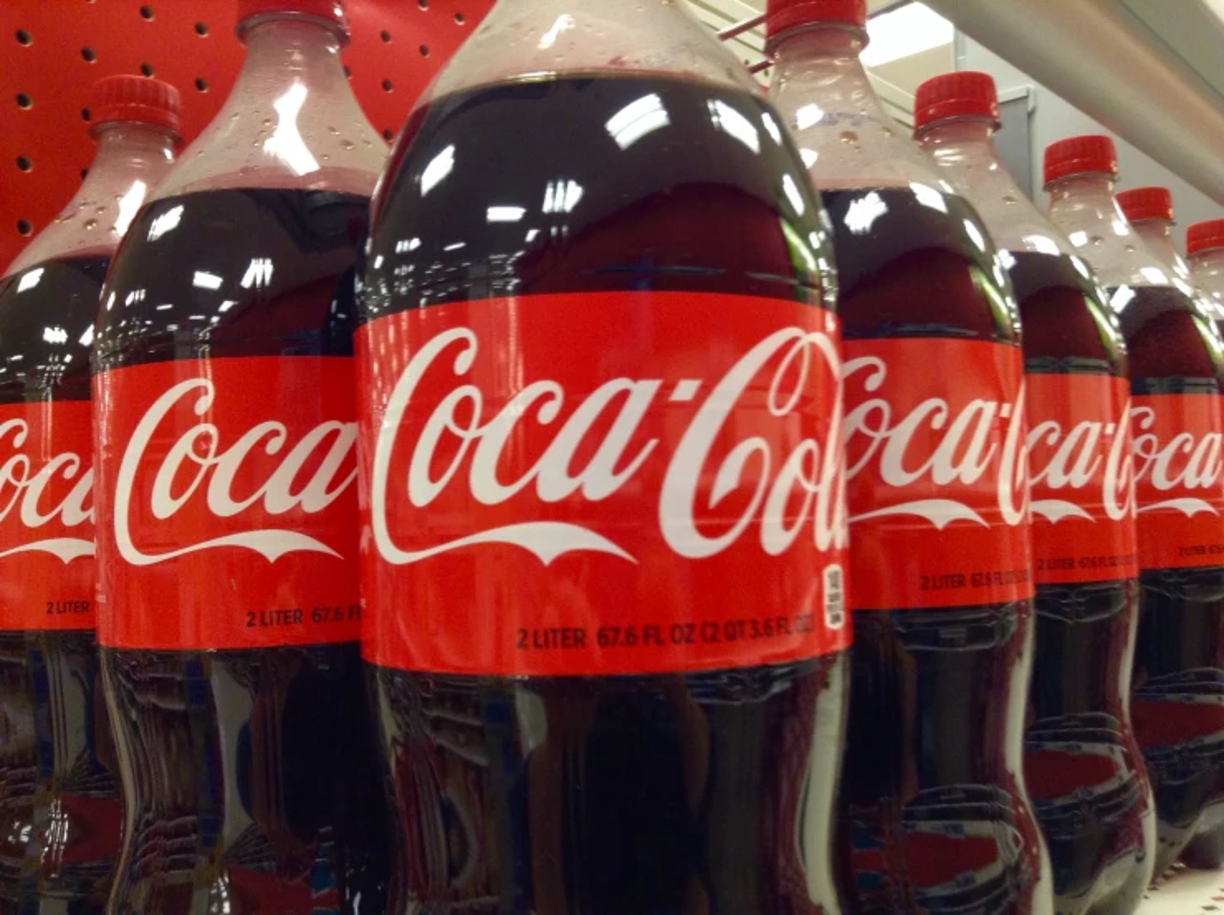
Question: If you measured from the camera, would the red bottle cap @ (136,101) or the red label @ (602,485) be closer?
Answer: The red label.

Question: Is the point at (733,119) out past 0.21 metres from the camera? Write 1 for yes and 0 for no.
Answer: 1

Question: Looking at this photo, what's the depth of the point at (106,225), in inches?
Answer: ~23.0 inches.

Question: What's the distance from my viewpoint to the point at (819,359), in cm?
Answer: ~43.3 centimetres.

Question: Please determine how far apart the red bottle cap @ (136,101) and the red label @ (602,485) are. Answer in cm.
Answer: ~25.7 centimetres.

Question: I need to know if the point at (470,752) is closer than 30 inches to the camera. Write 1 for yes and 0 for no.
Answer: 1

